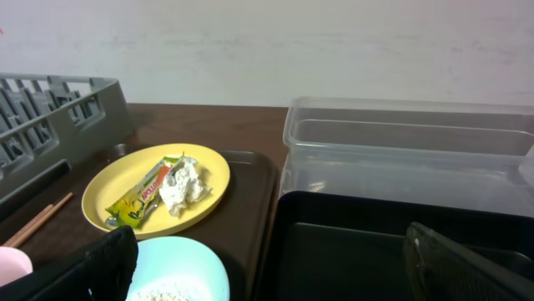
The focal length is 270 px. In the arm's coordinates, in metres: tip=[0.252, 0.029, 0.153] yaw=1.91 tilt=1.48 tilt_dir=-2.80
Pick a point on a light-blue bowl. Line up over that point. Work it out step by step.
Light-blue bowl: at (177, 260)
Spot straight below the gripper: below the image
Offset right in the image ≈ -0.086 m
Offset up in the image ≈ 0.098 m
Image right, in the arm's axes = (cos(yaw), sin(yaw)) = (cos(1.91), sin(1.91)) = (-0.333, 0.943)
Image up, in the arm's axes = (-sin(yaw), cos(yaw)) = (-0.943, -0.333)
Move = offset right * image right + offset up * image up = -0.086 * (-0.333, 0.943) + 0.098 * (-0.943, -0.333) = (-0.064, -0.114) m
Target = tip + move = (0.252, 0.029) + (-0.064, -0.114) = (0.188, -0.085) m
Length of the move = sqrt((-0.064)^2 + (-0.114)^2) = 0.131 m
Already lined up (within 0.02 m)? 0.131 >= 0.02, so no
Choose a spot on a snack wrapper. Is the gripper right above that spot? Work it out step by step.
Snack wrapper: at (127, 209)
Spot straight below the gripper: below the image
Offset right in the image ≈ -0.171 m
Offset up in the image ≈ 0.177 m
Image right, in the arm's axes = (cos(yaw), sin(yaw)) = (cos(1.91), sin(1.91)) = (-0.333, 0.943)
Image up, in the arm's axes = (-sin(yaw), cos(yaw)) = (-0.943, -0.333)
Move = offset right * image right + offset up * image up = -0.171 * (-0.333, 0.943) + 0.177 * (-0.943, -0.333) = (-0.110, -0.220) m
Target = tip + move = (0.252, 0.029) + (-0.110, -0.220) = (0.142, -0.191) m
Length of the move = sqrt((-0.110)^2 + (-0.220)^2) = 0.246 m
Lined up (within 0.02 m)? 0.246 >= 0.02, so no
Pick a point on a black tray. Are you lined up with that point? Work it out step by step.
Black tray: at (335, 260)
Spot straight below the gripper: below the image
Offset right in the image ≈ 0.064 m
Offset up in the image ≈ 0.119 m
Image right, in the arm's axes = (cos(yaw), sin(yaw)) = (cos(1.91), sin(1.91)) = (-0.333, 0.943)
Image up, in the arm's axes = (-sin(yaw), cos(yaw)) = (-0.943, -0.333)
Move = offset right * image right + offset up * image up = 0.064 * (-0.333, 0.943) + 0.119 * (-0.943, -0.333) = (-0.134, 0.021) m
Target = tip + move = (0.252, 0.029) + (-0.134, 0.021) = (0.118, 0.050) m
Length of the move = sqrt((-0.134)^2 + 0.021^2) = 0.136 m
Lined up (within 0.02 m)? 0.136 >= 0.02, so no
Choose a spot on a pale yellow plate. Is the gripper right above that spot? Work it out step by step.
Pale yellow plate: at (118, 178)
Spot straight below the gripper: below the image
Offset right in the image ≈ -0.219 m
Offset up in the image ≈ 0.249 m
Image right, in the arm's axes = (cos(yaw), sin(yaw)) = (cos(1.91), sin(1.91)) = (-0.333, 0.943)
Image up, in the arm's axes = (-sin(yaw), cos(yaw)) = (-0.943, -0.333)
Move = offset right * image right + offset up * image up = -0.219 * (-0.333, 0.943) + 0.249 * (-0.943, -0.333) = (-0.162, -0.289) m
Target = tip + move = (0.252, 0.029) + (-0.162, -0.289) = (0.090, -0.260) m
Length of the move = sqrt((-0.162)^2 + (-0.289)^2) = 0.331 m
Lined up (within 0.02 m)? 0.331 >= 0.02, so no
